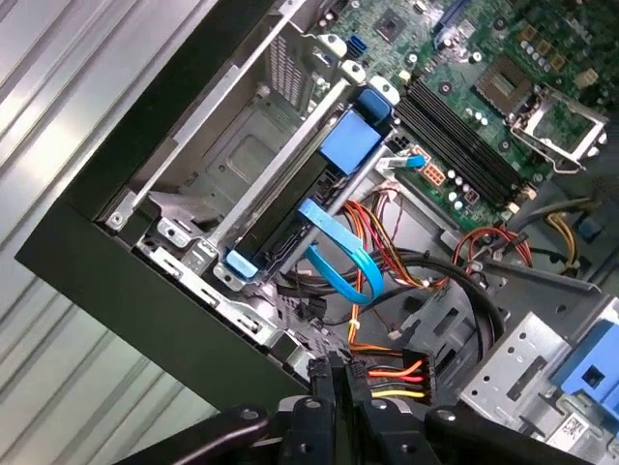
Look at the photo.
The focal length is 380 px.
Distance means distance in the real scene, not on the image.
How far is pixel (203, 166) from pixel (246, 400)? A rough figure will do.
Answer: 22 cm
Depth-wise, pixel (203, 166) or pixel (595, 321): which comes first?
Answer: Pixel (595, 321) is closer to the camera.
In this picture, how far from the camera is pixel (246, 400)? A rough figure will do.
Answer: Somewhere near 19 cm.
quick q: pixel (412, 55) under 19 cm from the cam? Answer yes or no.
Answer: no
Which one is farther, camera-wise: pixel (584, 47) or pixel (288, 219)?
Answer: My answer is pixel (584, 47).
